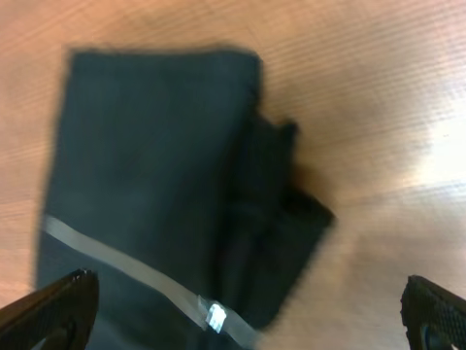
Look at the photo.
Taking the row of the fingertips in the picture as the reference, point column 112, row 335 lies below it.
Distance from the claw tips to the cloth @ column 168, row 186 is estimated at 74 mm.
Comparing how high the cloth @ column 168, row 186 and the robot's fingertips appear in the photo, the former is higher.
